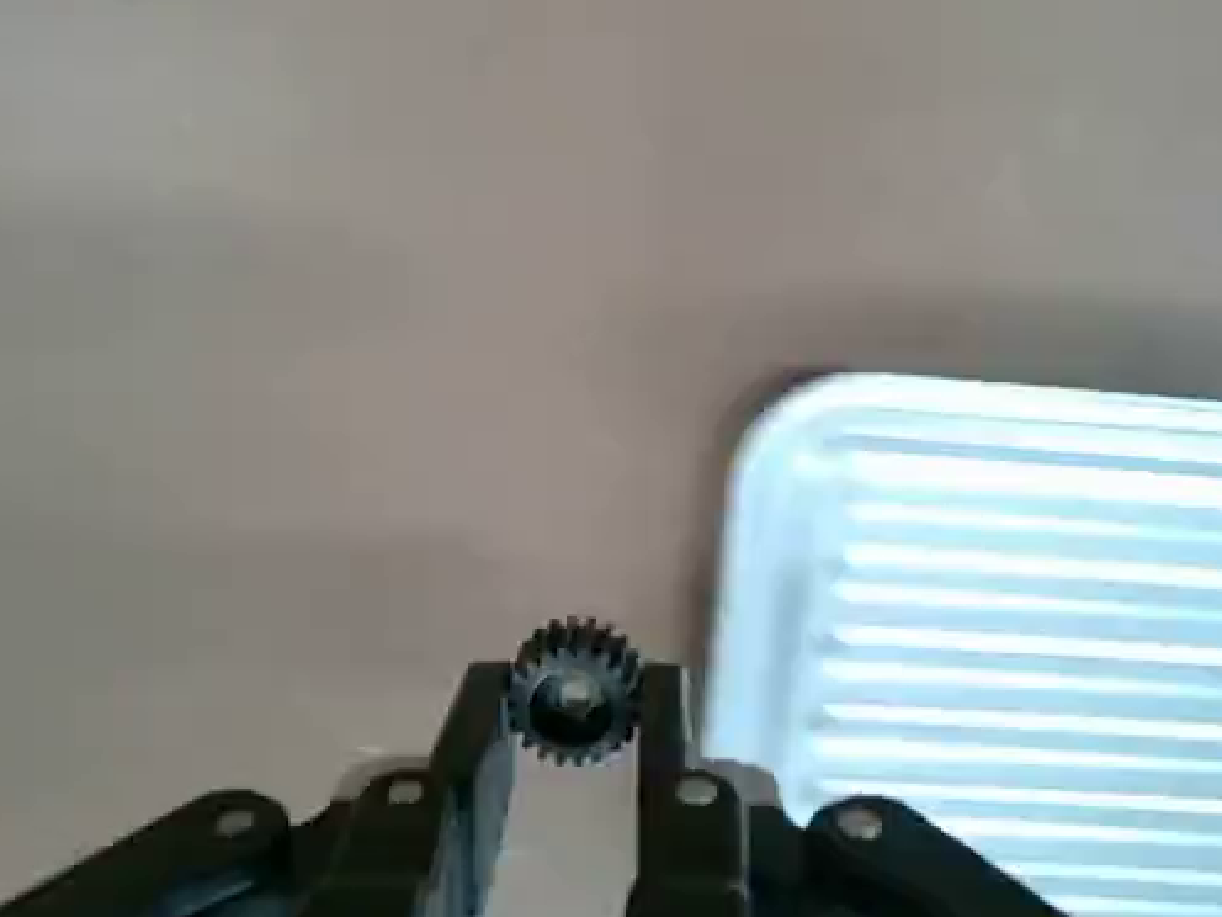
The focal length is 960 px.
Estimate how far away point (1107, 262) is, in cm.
21.8
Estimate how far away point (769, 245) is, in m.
0.215
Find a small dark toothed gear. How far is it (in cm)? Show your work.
Position in the image: (580, 669)
Edges: (574, 617), (574, 762)
Apparent size = 762 - 617 = 145 px
True size ≈ 2.2 cm
Distance from the camera = focal length × true size / apparent size = 960 × 2.2 / 145 = 14.6 cm
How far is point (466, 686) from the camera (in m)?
0.140
